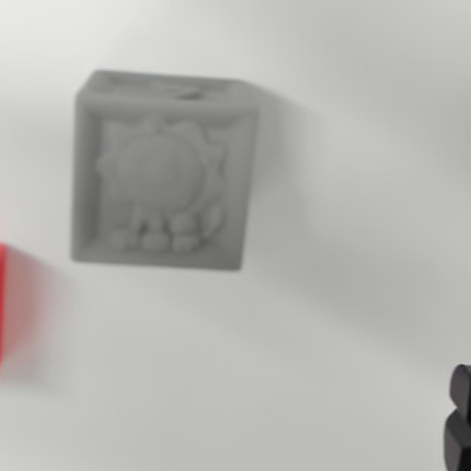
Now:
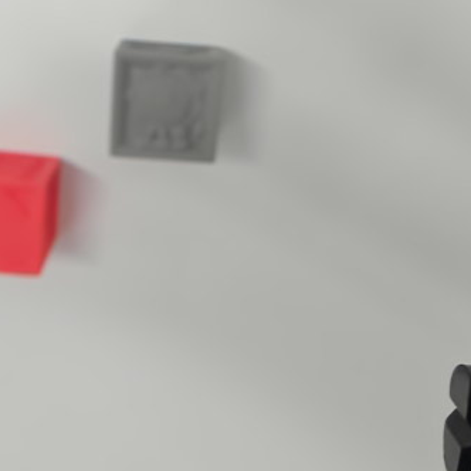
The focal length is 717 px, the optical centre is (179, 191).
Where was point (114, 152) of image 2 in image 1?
[79, 256]
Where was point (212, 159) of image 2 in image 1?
[237, 266]
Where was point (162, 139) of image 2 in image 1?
[157, 234]
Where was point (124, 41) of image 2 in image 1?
[94, 76]
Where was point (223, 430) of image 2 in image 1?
out of view
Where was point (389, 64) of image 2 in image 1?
out of view
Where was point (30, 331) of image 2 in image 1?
out of view
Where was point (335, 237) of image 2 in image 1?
[413, 357]
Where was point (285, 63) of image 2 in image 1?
[344, 104]
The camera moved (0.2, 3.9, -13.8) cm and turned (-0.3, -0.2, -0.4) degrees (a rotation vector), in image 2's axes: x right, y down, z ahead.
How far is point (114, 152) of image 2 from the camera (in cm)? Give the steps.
In image 1: (79, 256)
Lens distortion: small
Without the rotation = (79, 256) rotated by (0.3, 0.2, 0.4) degrees = (81, 251)
Disparity in y = 251 - 152 = 99 px
Pixels from centre = 251 - 191 = 60 px
Depth = (focal length × move down - pixels from centre × move ahead) / disparity = (717 × 3.9 - 60 × (-13.8)) / 99 = (2796.3 - (-828)) / 99 = 3624.3 / 99 = 36.6 cm
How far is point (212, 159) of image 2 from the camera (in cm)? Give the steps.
In image 1: (237, 266)
Lens distortion: small
Without the rotation = (237, 266) rotated by (0.3, 0.2, 0.4) degrees = (239, 263)
Disparity in y = 263 - 159 = 104 px
Pixels from centre = 263 - 191 = 72 px
Depth = (focal length × move down - pixels from centre × move ahead) / disparity = (717 × 3.9 - 72 × (-13.8)) / 104 = (2796.3 - (-993.6)) / 104 = 3789.9 / 104 = 36.4 cm
